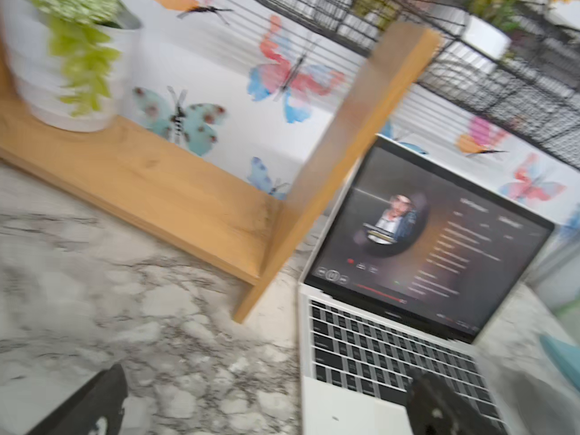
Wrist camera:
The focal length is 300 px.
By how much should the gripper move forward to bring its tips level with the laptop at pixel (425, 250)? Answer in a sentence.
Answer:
Looking down the gripper's axis, the fingertips are behind the laptop at pixel (425, 250) by 10.7 in.
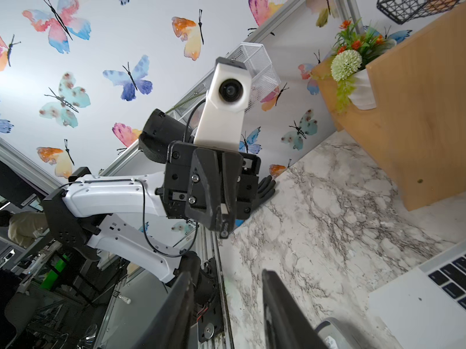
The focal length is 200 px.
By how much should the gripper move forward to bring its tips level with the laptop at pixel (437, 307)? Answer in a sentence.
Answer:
Looking down the gripper's axis, the fingertips are behind the laptop at pixel (437, 307) by 4.3 in.
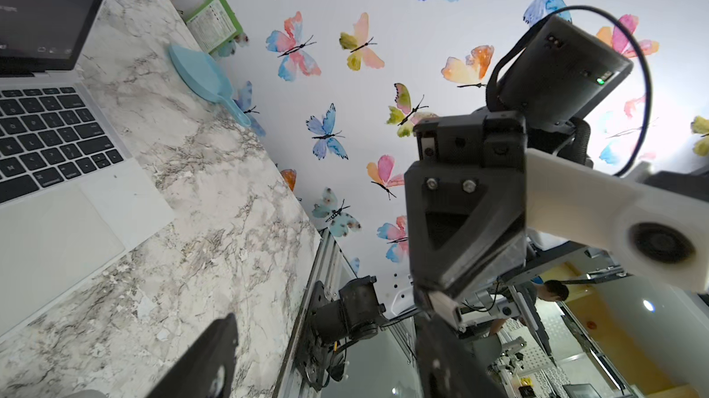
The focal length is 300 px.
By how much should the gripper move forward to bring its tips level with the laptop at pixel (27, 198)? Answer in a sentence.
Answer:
Looking down the gripper's axis, the fingertips are behind the laptop at pixel (27, 198) by 6.7 in.
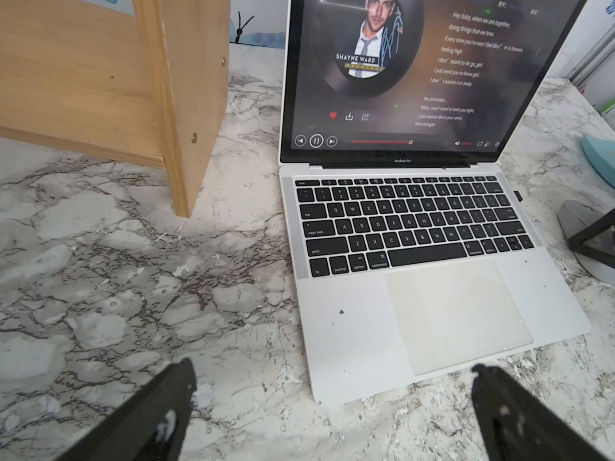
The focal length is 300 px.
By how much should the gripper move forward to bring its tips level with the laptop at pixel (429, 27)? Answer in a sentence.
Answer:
Looking down the gripper's axis, the fingertips are behind the laptop at pixel (429, 27) by 9.8 in.
